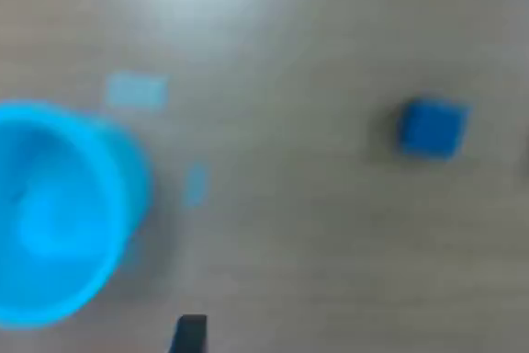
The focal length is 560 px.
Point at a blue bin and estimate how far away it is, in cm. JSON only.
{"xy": [55, 183], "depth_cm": 32.7}
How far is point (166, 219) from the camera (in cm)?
32.9
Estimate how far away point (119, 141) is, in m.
0.297
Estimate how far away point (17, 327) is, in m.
0.344
